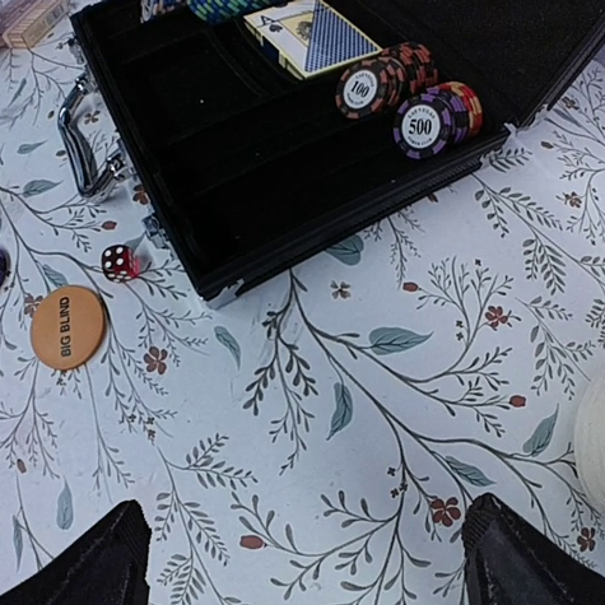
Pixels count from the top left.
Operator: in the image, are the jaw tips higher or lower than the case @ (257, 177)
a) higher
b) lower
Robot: b)
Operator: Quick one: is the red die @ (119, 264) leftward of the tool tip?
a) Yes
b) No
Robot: a)
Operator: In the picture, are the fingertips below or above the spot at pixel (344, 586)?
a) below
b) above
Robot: b)
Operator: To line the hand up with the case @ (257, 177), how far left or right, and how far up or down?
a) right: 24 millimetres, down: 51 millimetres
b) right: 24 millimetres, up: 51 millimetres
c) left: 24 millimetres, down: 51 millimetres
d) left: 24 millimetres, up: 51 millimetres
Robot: d)
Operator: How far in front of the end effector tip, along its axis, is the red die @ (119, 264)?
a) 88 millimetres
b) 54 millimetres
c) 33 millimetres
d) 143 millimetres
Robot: d)
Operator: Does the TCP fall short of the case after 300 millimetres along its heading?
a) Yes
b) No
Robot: b)
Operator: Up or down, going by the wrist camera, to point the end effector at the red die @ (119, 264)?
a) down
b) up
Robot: b)
